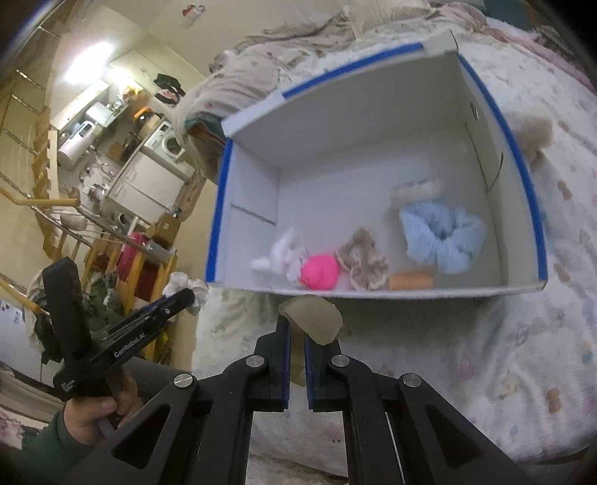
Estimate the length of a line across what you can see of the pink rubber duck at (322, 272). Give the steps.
Actual span ≈ 4.8 cm
Edges: (300, 269), (338, 275)
Span in the image = sqrt((338 - 300)^2 + (275 - 269)^2) = 38 px
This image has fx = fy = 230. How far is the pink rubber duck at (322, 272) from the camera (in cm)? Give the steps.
Distance = focal length * actual span / span in the image = 230 * 4.8 / 38 = 29.1 cm
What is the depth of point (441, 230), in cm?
20.1
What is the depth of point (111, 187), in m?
1.763
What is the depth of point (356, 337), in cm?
24.5
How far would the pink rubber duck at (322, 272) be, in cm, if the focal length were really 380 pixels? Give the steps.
Distance = focal length * actual span / span in the image = 380 * 4.8 / 38 = 48.0 cm
